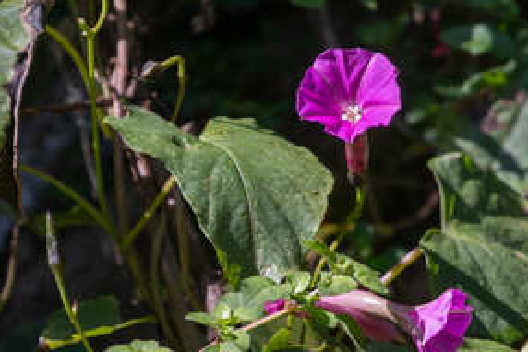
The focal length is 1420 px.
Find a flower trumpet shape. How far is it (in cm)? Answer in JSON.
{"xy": [410, 319], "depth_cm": 65.8}
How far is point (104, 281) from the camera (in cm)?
90.1
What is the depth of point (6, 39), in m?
0.66
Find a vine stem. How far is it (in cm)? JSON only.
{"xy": [213, 343], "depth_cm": 62.7}
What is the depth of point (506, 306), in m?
0.73
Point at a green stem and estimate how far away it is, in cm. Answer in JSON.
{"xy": [65, 293], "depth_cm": 69.5}
